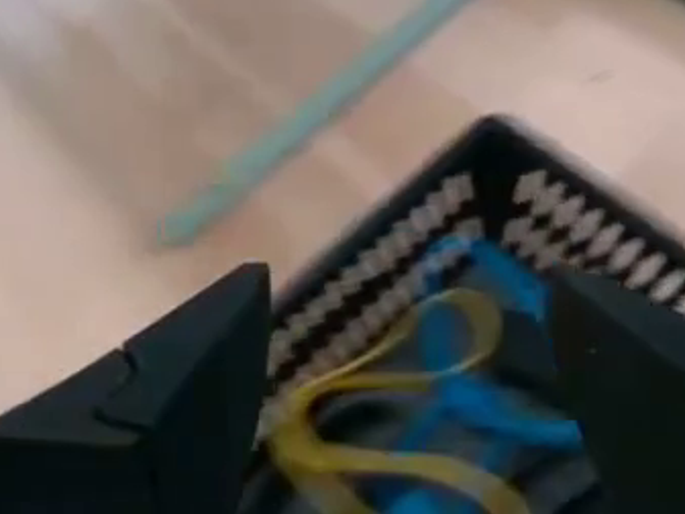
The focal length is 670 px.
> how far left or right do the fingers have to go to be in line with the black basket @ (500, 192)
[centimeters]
3.7 cm to the right, more or less.
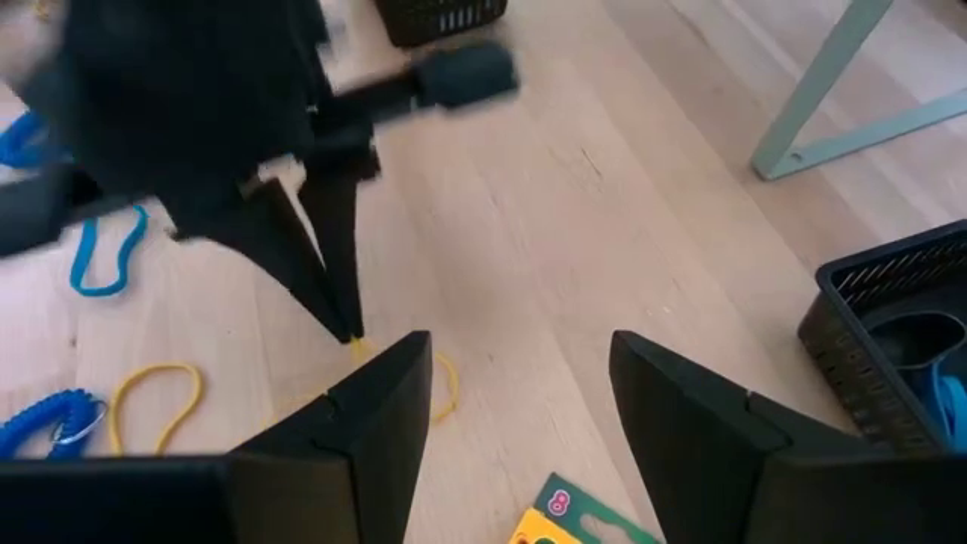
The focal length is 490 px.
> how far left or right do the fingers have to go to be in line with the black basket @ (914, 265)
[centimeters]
18.6 cm to the right, more or less.
